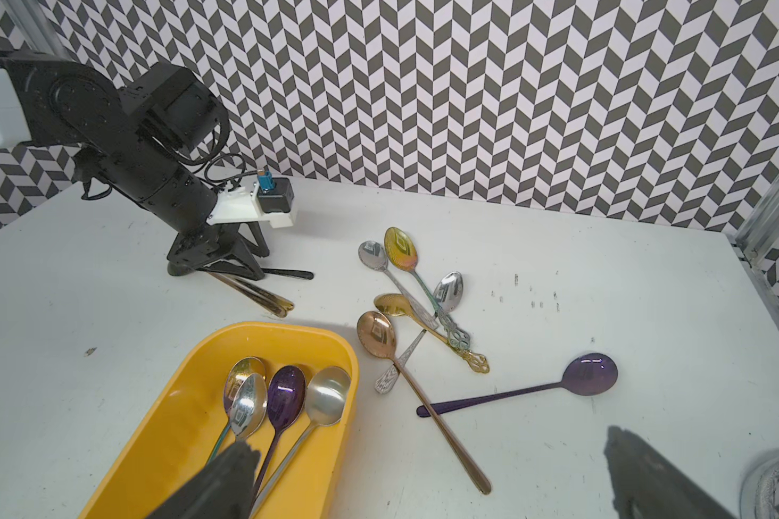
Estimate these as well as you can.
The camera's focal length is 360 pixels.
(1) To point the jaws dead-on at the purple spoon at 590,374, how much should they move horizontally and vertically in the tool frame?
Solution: right: 18.9 cm, down: 19.2 cm
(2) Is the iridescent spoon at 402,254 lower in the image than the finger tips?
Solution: no
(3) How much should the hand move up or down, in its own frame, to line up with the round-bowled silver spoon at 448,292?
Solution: down: 16.7 cm
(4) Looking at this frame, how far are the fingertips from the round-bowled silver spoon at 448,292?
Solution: 36.4 cm
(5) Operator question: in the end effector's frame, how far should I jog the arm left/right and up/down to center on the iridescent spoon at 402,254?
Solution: left: 0.8 cm, down: 14.7 cm
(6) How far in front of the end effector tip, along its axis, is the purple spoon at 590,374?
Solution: 21.7 cm
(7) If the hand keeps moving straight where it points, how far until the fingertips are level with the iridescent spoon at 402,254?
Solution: 37.6 cm
